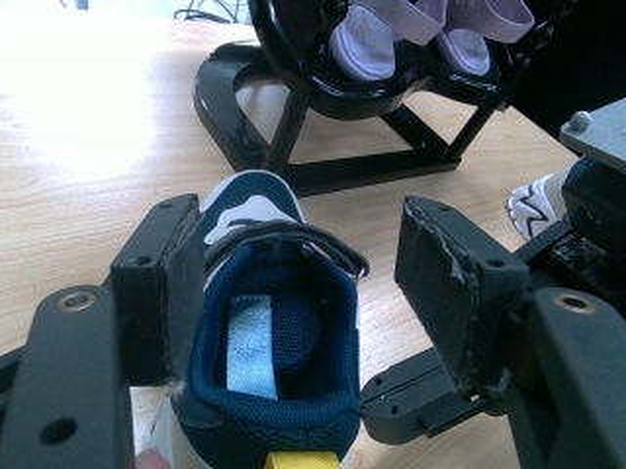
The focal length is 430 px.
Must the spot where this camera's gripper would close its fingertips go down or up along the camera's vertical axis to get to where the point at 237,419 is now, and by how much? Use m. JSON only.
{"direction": "down", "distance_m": 0.038}

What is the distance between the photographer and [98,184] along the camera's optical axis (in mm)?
282

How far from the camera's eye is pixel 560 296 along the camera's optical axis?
0.250 ft

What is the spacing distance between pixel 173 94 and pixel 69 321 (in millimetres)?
366

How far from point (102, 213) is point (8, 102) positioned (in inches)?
5.25

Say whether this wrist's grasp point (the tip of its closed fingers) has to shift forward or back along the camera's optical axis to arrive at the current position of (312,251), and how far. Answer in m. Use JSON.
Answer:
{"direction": "forward", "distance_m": 0.064}

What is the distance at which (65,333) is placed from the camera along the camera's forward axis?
0.206ft

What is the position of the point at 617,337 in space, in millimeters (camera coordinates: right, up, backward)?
(45, -15, -67)

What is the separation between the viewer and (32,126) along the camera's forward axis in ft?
0.97

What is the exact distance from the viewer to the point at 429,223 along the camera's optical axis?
9.9 cm

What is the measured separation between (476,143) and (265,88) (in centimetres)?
28.2

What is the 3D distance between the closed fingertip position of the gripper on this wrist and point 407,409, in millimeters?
85

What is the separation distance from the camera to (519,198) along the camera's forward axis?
0.46 m

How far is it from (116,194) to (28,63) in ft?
0.56

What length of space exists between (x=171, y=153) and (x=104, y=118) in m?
0.06

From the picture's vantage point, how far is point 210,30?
1.671ft

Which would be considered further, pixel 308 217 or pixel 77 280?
pixel 308 217

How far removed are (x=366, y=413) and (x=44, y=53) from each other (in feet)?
1.31

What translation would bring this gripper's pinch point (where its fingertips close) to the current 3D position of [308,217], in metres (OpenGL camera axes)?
(-0.004, 0.015, -0.228)

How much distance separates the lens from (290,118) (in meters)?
0.29

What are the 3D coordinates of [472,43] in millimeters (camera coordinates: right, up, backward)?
(135, 163, -375)

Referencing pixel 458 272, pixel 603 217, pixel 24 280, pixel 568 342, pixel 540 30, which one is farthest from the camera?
pixel 540 30

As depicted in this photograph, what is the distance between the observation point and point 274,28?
0.875 ft

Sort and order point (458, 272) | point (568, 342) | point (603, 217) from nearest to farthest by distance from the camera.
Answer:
point (568, 342) → point (458, 272) → point (603, 217)

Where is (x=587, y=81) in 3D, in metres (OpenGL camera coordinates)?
(0.672, 0.378, -1.105)

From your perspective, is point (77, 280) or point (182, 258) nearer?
point (182, 258)

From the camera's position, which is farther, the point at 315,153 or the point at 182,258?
the point at 315,153
